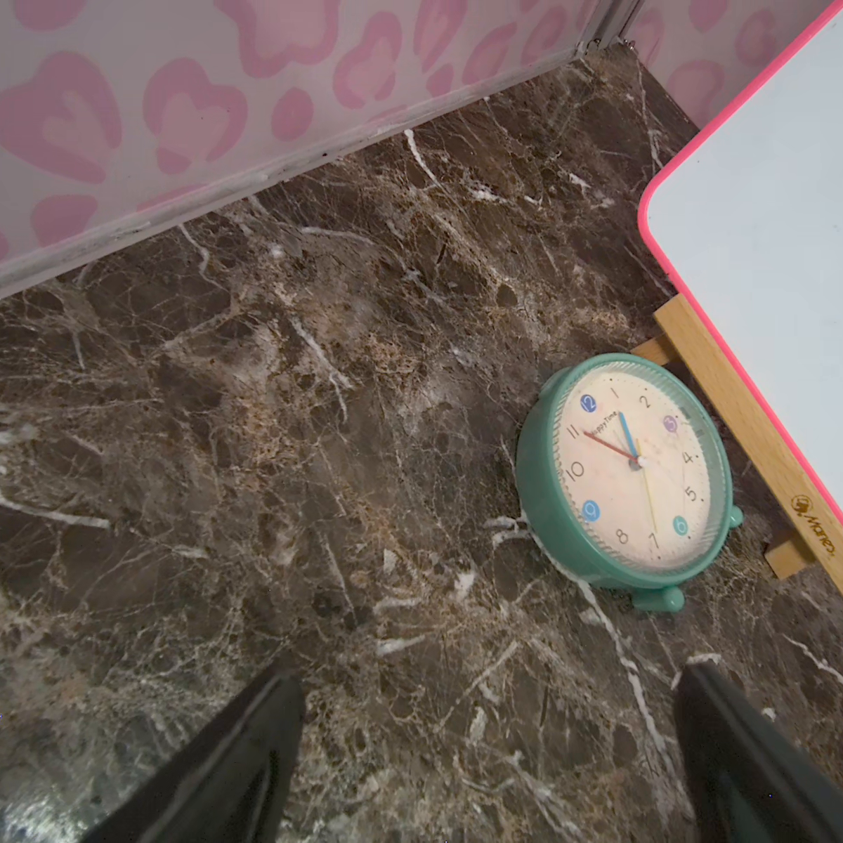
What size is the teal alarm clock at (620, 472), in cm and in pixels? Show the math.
Actual size ≈ 12.4 cm
Edges: (531, 410), (722, 544)
Size in the image = sqrt((722 - 531)^2 + (544 - 410)^2) = 233 px
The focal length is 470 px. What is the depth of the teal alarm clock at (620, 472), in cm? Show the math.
Distance = focal length * actual size / size in the image = 470 * 12.4 / 233 = 25.0 cm
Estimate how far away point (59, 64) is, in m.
0.212
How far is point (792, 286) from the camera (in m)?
0.252
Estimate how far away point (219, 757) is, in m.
0.067
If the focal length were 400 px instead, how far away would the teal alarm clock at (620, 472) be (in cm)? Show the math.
Distance = focal length * actual size / size in the image = 400 * 12.4 / 233 = 21.3 cm
